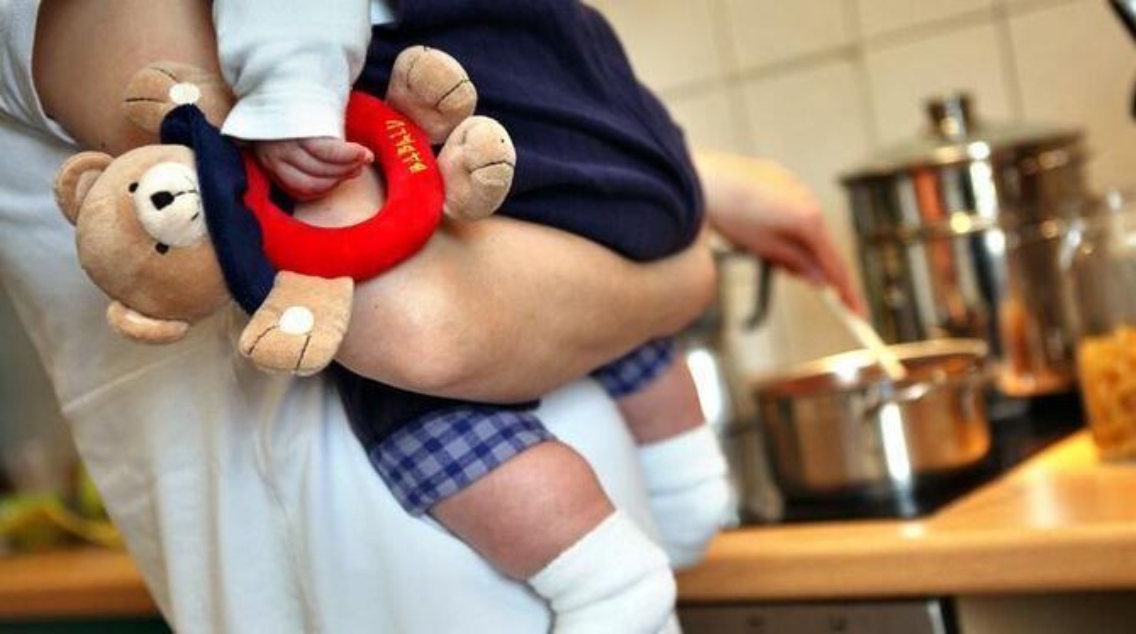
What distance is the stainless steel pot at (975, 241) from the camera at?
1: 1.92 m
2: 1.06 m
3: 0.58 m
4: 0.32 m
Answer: 1
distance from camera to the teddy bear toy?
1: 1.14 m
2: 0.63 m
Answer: 1
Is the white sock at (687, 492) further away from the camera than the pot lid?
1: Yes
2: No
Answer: 2
